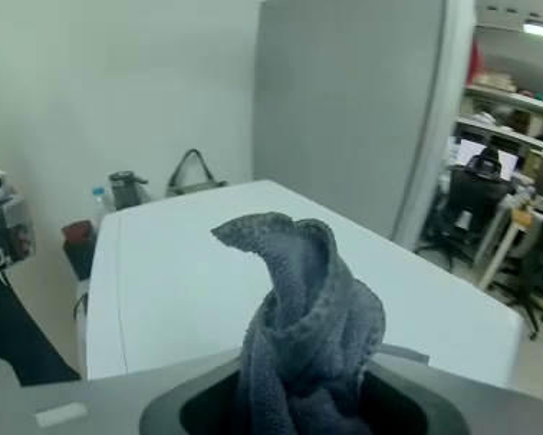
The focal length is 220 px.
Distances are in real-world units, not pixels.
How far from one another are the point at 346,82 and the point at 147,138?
1.920ft

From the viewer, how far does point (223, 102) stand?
727 mm

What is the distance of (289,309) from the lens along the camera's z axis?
79 millimetres

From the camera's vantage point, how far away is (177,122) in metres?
0.672

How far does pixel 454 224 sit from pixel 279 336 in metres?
2.045

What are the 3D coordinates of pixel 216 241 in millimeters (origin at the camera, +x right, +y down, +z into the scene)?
(-62, 26, 240)

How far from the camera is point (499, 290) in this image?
3.836ft

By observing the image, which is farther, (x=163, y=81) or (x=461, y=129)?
(x=461, y=129)

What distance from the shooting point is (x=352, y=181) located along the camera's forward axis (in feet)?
1.747

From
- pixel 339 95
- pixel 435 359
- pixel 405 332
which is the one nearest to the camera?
pixel 435 359

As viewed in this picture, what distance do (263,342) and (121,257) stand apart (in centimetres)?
21.4

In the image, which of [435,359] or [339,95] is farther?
[339,95]

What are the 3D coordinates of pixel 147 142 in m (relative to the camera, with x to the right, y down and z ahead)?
(-0.387, -0.235, 0.640)

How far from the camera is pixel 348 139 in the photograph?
0.507m

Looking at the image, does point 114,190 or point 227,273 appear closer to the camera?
point 227,273

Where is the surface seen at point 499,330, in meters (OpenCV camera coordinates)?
(0.180, 0.087, 0.101)

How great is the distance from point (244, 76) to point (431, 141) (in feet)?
2.150

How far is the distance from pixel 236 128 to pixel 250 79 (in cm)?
18.6

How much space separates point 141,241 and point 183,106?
0.581 metres

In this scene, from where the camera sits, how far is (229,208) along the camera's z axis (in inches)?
12.64

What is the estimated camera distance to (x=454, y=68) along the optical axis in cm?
28.1

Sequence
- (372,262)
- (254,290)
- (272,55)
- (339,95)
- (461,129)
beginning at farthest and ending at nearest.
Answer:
(461,129), (272,55), (339,95), (372,262), (254,290)

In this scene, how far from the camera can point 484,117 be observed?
5.744 feet
